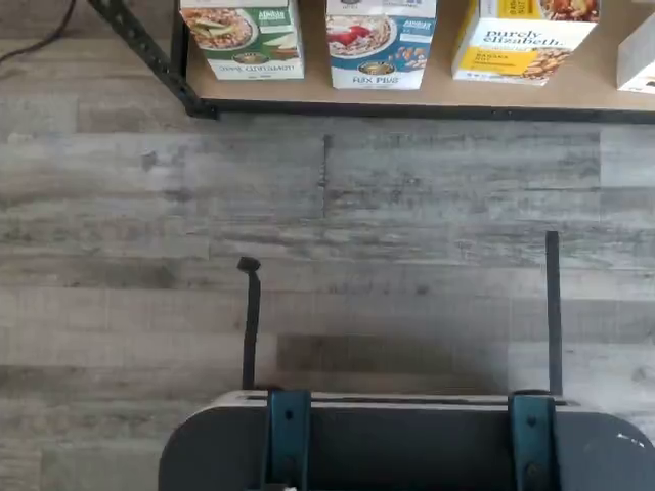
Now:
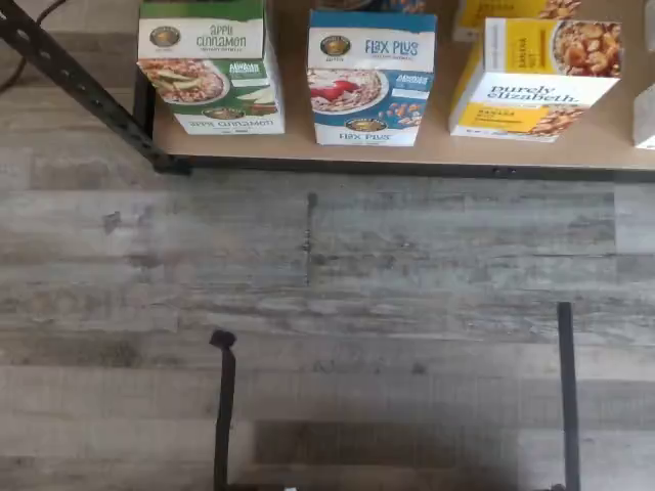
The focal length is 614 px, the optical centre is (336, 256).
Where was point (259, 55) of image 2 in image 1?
[284, 4]
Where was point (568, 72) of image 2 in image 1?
[552, 17]
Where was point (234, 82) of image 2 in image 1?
[262, 29]
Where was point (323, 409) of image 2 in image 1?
[338, 325]
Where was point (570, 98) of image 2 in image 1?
[555, 42]
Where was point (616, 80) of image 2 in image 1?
[594, 24]
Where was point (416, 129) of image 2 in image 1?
[421, 72]
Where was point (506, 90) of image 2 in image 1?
[499, 34]
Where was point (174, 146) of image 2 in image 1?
[205, 91]
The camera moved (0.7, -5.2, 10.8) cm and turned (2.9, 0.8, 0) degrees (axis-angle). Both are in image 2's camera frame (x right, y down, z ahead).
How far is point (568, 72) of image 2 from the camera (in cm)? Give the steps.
Same point in image 1: (552, 17)
Lens distortion: small
Corrected for the turn = (552, 17) rotated by (-2.9, -0.8, 0) degrees = (539, 53)
Shift in x = 539 - 568 = -29 px
Pixels from centre = 539 - 336 = 203 px
Depth = (focal length * move right - pixels from centre * move ahead) / shift = (614 * 0.7 - 203 * 10.8) / (-29) = (429.8 - 2192.4) / (-29) = -1762.6 / (-29) = 60.8 cm
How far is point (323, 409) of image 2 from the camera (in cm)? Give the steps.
Same point in image 1: (338, 325)
Lens distortion: small
Corrected for the turn = (338, 325) rotated by (-2.9, -0.8, 0) degrees = (329, 357)
Shift in y = 357 - 409 = -52 px
Pixels from centre = 357 - 256 = 101 px
Depth = (focal length * move down - pixels from centre * move ahead) / shift = (614 * (-5.2) - 101 * 10.8) / (-52) = (-3192.8 - 1090.8) / (-52) = -4283.6 / (-52) = 82.4 cm
